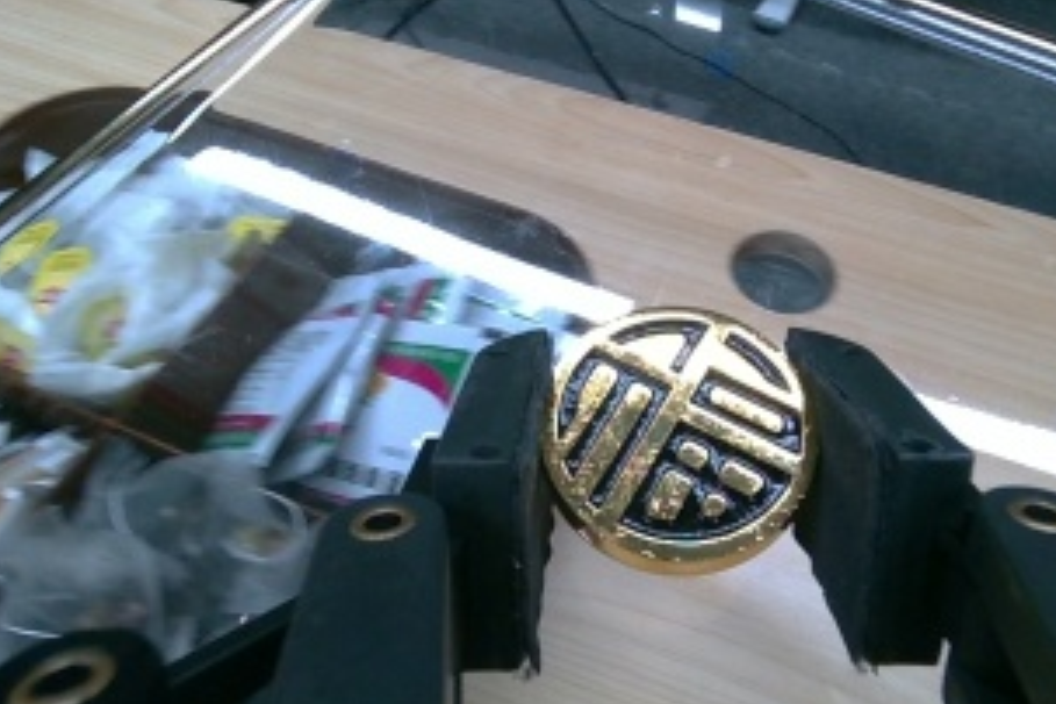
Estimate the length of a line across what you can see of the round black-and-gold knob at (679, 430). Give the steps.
Actual size ≈ 3.0 cm
Endpoints: (679, 308), (679, 569)
Apparent size = 569 - 308 = 261 px
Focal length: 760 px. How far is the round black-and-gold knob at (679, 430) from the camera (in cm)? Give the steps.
Depth = focal length * actual size / apparent size = 760 * 3.0 / 261 = 8.7 cm
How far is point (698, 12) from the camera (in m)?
1.570
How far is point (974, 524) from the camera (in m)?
0.069
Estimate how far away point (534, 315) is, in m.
0.275
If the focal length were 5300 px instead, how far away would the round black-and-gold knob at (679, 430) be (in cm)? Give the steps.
Depth = focal length * actual size / apparent size = 5300 * 3.0 / 261 = 60.9 cm
